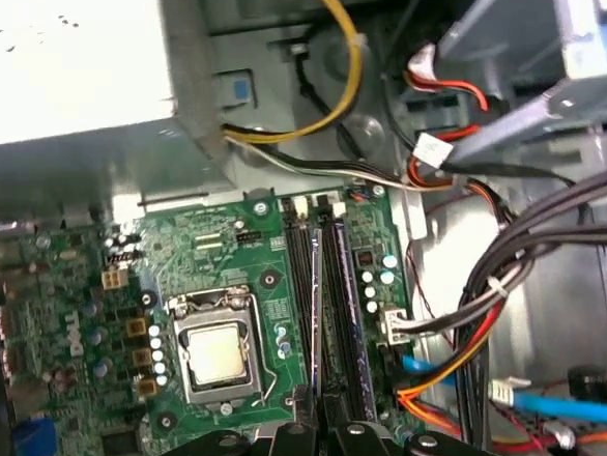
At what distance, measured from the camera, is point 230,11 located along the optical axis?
24.3 cm

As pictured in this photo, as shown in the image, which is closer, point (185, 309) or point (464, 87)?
point (464, 87)

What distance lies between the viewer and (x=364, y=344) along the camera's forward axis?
0.217 meters

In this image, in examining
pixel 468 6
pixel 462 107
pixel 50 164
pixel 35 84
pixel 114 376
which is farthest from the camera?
pixel 462 107

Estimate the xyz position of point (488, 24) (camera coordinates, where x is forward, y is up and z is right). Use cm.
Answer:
(17.2, 8.4, 7.6)

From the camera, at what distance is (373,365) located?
0.819 feet

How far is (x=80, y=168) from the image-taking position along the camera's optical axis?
14.5 centimetres

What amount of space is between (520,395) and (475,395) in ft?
0.128

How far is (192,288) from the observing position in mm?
246

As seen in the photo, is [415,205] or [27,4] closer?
[27,4]

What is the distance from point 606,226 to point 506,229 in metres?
0.043

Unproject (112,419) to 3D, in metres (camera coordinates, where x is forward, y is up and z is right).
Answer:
(0.240, -0.116, -0.115)

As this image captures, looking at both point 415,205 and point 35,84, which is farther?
point 415,205

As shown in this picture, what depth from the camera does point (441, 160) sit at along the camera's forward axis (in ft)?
0.612

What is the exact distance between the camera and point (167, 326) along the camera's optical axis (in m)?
0.242

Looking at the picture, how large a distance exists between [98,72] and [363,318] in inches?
7.55

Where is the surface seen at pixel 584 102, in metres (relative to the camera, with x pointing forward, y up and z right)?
(0.127, 0.038, 0.086)

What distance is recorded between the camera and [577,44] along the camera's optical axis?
0.112m

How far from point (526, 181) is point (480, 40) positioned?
7.4 cm

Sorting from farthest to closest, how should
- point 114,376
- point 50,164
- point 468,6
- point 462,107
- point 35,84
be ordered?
point 462,107 → point 114,376 → point 468,6 → point 50,164 → point 35,84

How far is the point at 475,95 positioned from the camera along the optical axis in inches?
7.25

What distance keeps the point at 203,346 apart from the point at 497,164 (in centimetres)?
18.5

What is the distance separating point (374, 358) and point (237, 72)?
7.86 inches
